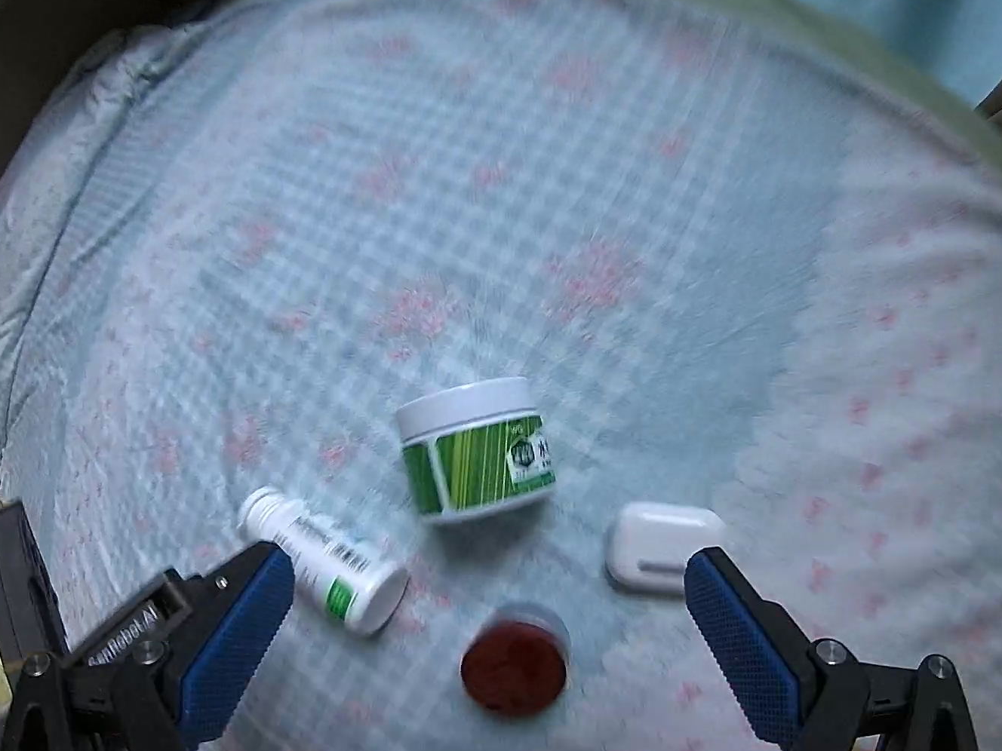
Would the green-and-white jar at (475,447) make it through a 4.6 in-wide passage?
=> Yep
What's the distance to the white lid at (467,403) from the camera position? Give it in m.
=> About 0.213 m
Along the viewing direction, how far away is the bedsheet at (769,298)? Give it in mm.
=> About 228 mm
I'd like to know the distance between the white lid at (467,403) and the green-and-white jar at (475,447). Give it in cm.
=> About 2.0 cm
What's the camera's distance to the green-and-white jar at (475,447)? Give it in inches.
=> About 8.3 in
